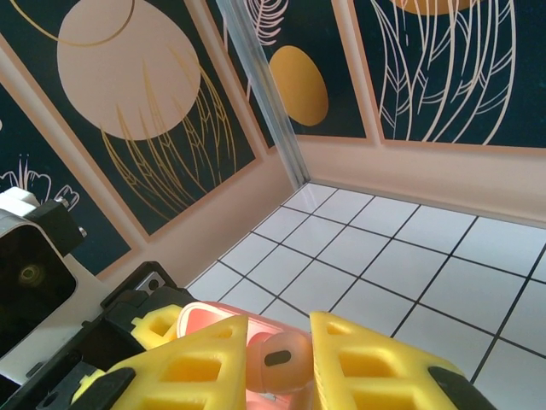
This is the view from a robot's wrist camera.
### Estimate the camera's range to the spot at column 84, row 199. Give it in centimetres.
61.4cm

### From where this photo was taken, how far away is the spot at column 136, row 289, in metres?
0.174m

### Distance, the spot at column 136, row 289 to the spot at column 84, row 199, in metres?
0.522m

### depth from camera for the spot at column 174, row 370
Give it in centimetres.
7.0cm

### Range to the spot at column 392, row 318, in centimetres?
46.3cm

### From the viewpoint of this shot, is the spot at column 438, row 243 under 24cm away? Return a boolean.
false

